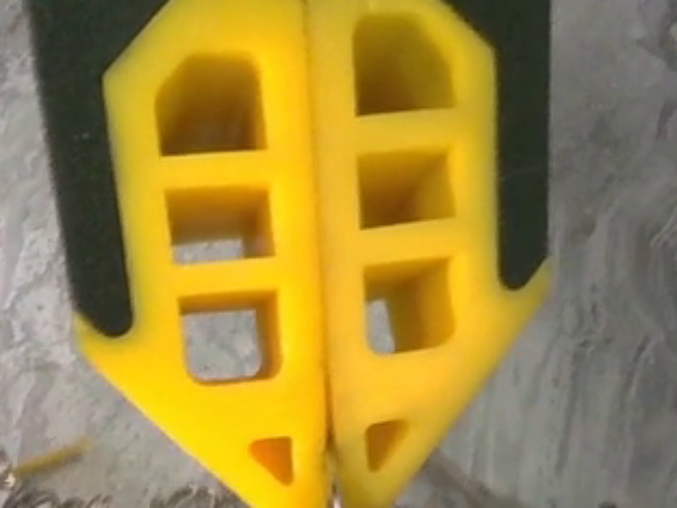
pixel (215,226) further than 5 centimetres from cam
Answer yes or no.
Yes.
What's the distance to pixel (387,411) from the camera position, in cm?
About 9.3 centimetres.
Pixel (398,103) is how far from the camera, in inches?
About 3.9 inches.
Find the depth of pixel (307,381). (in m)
About 0.090 metres.
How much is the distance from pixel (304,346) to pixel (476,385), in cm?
About 2.0 centimetres.
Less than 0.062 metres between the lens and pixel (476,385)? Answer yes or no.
No.
